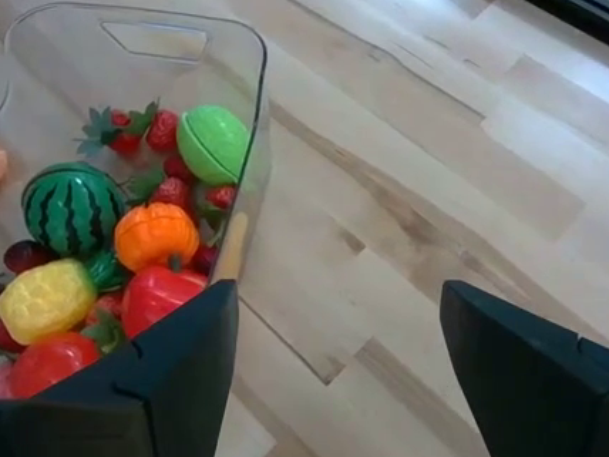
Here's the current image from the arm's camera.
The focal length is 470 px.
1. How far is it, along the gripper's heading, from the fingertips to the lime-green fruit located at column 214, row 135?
22.1 cm
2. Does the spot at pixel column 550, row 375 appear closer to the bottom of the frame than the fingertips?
yes
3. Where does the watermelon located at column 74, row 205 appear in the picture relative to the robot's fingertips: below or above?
above
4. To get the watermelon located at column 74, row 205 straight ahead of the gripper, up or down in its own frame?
down
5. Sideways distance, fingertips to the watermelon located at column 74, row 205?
15.7 cm to the left
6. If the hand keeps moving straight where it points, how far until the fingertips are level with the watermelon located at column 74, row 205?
17.6 cm
